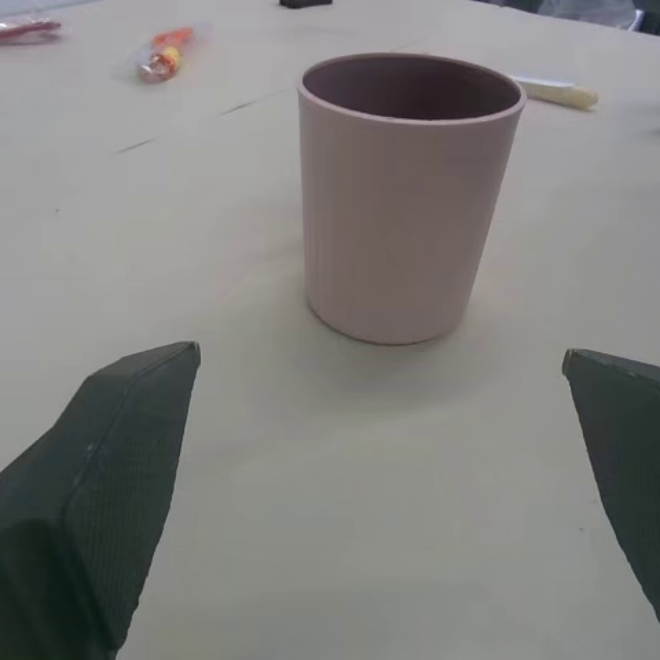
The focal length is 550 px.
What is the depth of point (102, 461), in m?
0.06
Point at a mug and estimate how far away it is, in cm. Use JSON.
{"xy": [407, 194], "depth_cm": 17.3}
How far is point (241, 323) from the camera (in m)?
0.22
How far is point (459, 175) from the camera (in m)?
0.17
